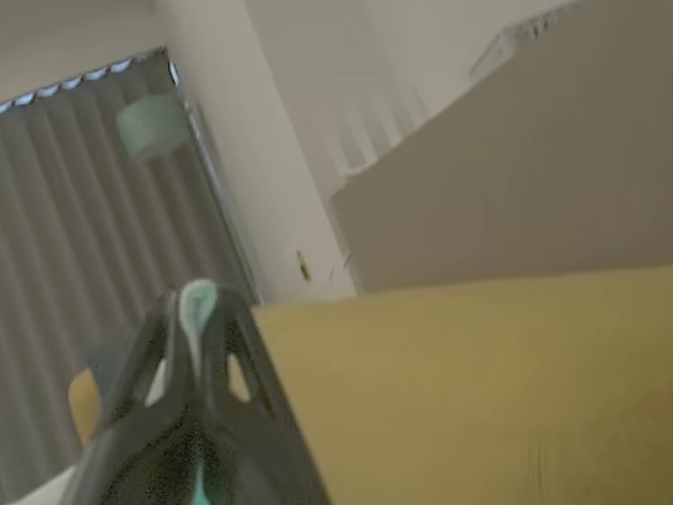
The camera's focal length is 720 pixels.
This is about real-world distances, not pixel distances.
(1) Q: distance between pixel (528, 325) and pixel (39, 145)? Use a full sentence.
Solution: Measured point to point, pixel (528, 325) and pixel (39, 145) are 343.4 cm apart.
(2) Need the farther of pixel (654, 103) and pixel (173, 87) from the camera. Use a full sentence.
Solution: When pixel (654, 103) and pixel (173, 87) are compared by camera distance, the farther is pixel (173, 87).
(3) How far off is pixel (528, 325) from whoever took this picture? Tell me briefly.
Solution: From the lens, pixel (528, 325) is about 47.3 cm away.
(4) In the actual world, pixel (657, 501) is how far from pixel (654, 103)? Tell me briefly.
Solution: The straight-line distance between pixel (657, 501) and pixel (654, 103) is 37.5 cm.
(5) the depth at pixel (39, 145)? Tell me briefly.
Solution: The camera sees pixel (39, 145) at a depth of 344.4 cm.
(6) What distance is there between pixel (173, 87) and pixel (469, 338)? Use a full sentence.
Solution: In the real scene, pixel (173, 87) and pixel (469, 338) are separated by 338.9 cm, point to point.
(7) From the camera, how far is pixel (657, 501)? Tell me briefly.
Solution: The depth of pixel (657, 501) is 34.0 cm.
(8) Of the two, pixel (253, 272) and pixel (469, 338), which one is farther back? Use a full sentence.
Solution: Comparing pixel (469, 338) and pixel (253, 272), the more distant object is pixel (253, 272).
